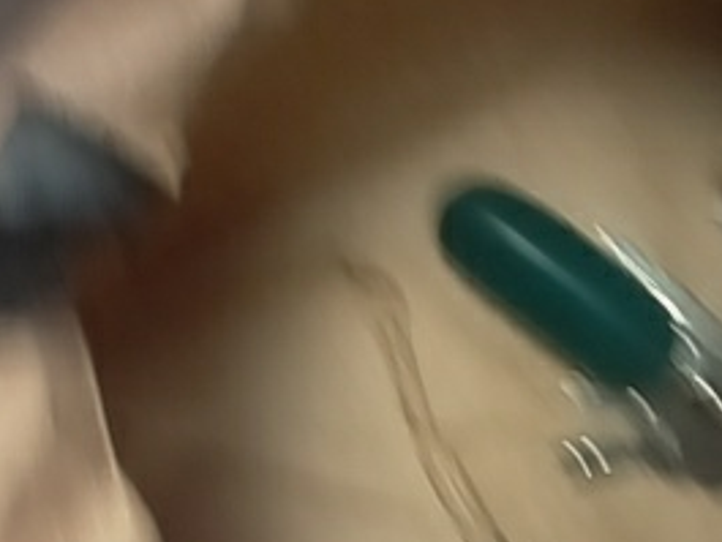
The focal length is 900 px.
**what is distance of the spot at (178, 279) to the camera
Give it in cm. Leave out the unit.**
23.9

**What's the as-the-crow-flies distance from the spot at (200, 521) to the spot at (510, 290), in cm? Leave out the unit.**
9.8

**Give me the range from the camera to the spot at (578, 483). Give it in cm. Leave out the unit.**
22.6

**how far the spot at (576, 431) from the spot at (660, 265)
Give it in cm. Leave out the unit.**
5.2

**From the camera, how far is the spot at (162, 287), in cm? Leave out the unit.**
23.8

**What's the camera depth reading for the spot at (660, 265), in cm? Leave out the unit.**
24.4

**what is distance of the spot at (200, 521) to the camera
Give it in cm. Leave out the unit.**
21.8

